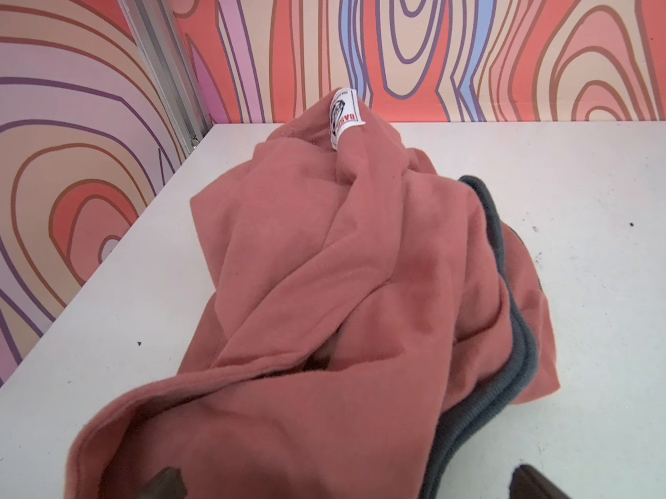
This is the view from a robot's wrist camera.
fingertips → the cloth near column 354, row 329: 6 cm
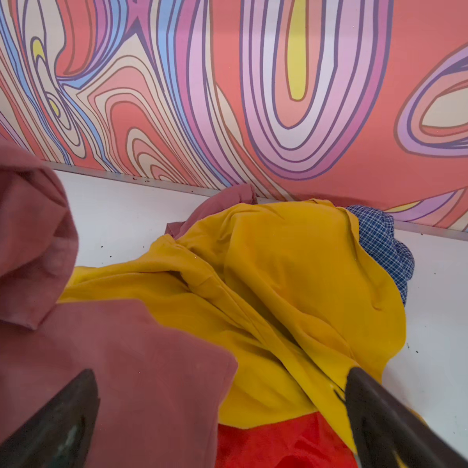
fingertips → the red garment near column 300, row 442: 22 cm
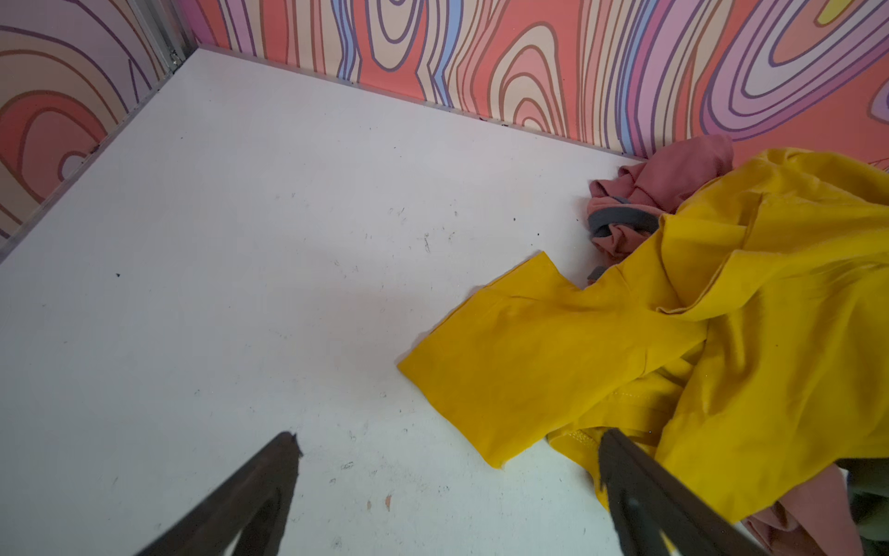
fingertips → the dusty-pink cloth near column 807, row 526: 27 cm
